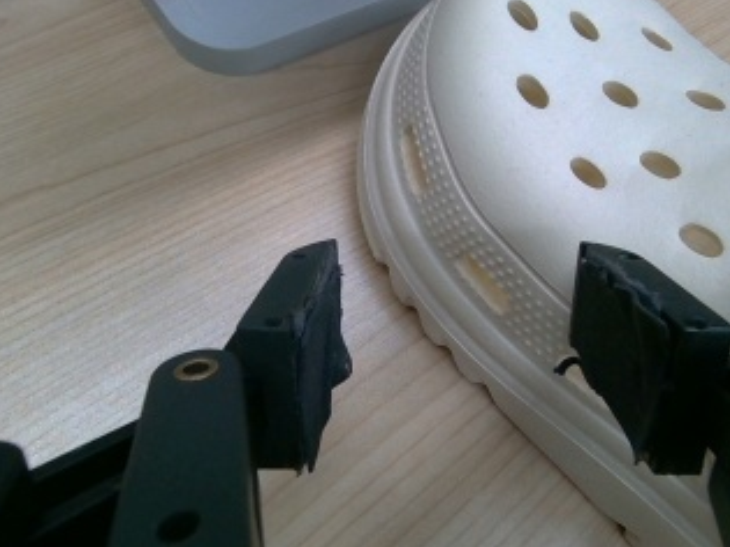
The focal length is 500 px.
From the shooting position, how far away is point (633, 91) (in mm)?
117

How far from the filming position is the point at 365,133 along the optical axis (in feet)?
0.51

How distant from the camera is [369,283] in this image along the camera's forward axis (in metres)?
0.16

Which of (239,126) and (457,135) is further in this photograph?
(239,126)

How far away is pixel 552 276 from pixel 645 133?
0.04 m

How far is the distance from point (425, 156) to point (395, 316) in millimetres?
52

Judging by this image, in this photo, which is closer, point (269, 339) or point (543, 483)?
point (269, 339)

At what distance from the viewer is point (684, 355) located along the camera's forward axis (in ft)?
0.21

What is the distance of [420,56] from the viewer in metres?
0.13

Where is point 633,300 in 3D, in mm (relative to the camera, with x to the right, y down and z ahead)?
(41, 4, 74)

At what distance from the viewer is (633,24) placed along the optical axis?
0.418 feet

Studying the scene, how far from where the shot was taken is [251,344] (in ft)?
0.24

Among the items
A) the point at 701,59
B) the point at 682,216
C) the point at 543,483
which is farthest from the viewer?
the point at 543,483

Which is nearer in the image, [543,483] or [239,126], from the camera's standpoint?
[543,483]

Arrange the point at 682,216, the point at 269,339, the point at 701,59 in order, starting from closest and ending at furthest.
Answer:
the point at 269,339 < the point at 682,216 < the point at 701,59

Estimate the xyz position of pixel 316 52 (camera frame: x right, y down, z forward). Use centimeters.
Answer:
(-1.8, -8.2, 18.8)

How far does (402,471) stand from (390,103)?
10.6 centimetres

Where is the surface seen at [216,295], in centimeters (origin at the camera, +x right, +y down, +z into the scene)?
(-4.3, 0.7, 15.2)

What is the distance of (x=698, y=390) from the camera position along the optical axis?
0.220ft

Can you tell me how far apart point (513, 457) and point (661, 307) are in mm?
94

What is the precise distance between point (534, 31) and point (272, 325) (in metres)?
0.10

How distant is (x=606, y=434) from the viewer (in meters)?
0.11

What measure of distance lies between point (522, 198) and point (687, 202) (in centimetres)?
3.5
